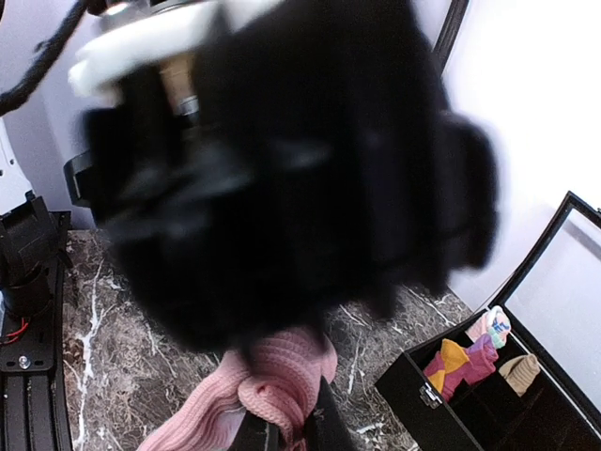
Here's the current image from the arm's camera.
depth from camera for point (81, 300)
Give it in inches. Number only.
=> 14
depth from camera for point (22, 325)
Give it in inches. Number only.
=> 11
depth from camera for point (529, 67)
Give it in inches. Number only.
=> 19
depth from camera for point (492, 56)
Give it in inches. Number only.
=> 21
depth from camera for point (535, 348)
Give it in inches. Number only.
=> 16
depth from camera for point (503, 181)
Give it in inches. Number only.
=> 22
